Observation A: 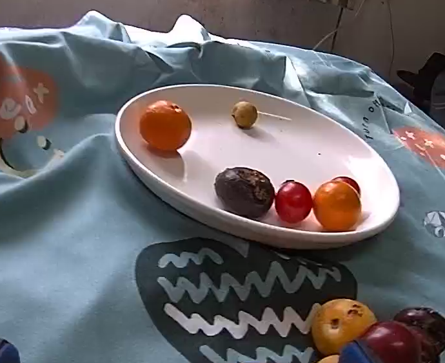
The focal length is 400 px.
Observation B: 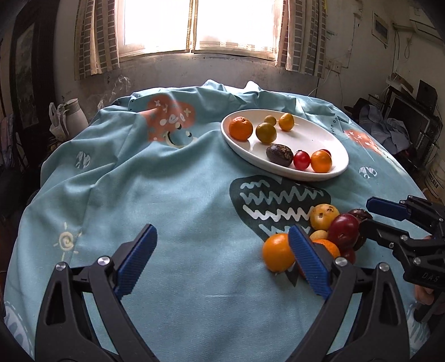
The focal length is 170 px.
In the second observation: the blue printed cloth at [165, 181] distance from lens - 22.8cm.
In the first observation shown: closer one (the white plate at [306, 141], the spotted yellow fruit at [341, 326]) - The spotted yellow fruit.
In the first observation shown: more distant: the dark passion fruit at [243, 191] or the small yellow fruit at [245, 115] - The small yellow fruit.
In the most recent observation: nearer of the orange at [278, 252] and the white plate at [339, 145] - The orange.
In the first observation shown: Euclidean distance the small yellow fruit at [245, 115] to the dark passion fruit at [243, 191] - 15.8cm.
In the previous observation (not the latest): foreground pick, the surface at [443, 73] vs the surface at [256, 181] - The surface at [256, 181].
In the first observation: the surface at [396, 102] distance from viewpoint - 62.6cm.
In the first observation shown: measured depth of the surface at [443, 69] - 111.0cm.
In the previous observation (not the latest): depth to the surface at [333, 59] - 74.9cm.
